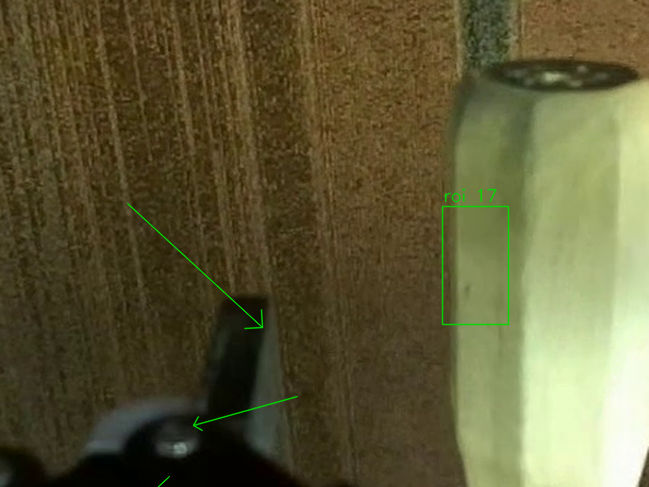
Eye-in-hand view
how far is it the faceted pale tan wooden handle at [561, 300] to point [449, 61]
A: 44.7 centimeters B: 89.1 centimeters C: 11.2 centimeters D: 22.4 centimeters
B: 89.1 centimeters
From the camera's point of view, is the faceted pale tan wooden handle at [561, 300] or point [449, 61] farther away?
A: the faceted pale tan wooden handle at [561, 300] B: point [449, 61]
B: point [449, 61]
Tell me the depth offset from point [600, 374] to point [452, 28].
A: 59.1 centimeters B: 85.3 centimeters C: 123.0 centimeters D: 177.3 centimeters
B: 85.3 centimeters
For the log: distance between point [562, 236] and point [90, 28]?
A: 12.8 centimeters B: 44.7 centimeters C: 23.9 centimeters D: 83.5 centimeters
D: 83.5 centimeters
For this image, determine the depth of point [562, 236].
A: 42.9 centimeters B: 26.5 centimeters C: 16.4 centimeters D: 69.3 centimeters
C: 16.4 centimeters
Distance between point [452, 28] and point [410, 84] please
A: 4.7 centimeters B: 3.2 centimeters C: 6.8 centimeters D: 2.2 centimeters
C: 6.8 centimeters
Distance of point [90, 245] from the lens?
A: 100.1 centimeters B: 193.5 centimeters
A: 100.1 centimeters
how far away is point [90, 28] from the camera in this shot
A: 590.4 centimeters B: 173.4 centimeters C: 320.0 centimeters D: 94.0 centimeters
D: 94.0 centimeters
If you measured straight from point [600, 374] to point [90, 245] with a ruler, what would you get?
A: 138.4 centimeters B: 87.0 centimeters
B: 87.0 centimeters
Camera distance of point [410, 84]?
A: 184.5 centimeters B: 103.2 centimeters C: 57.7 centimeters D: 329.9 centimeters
B: 103.2 centimeters
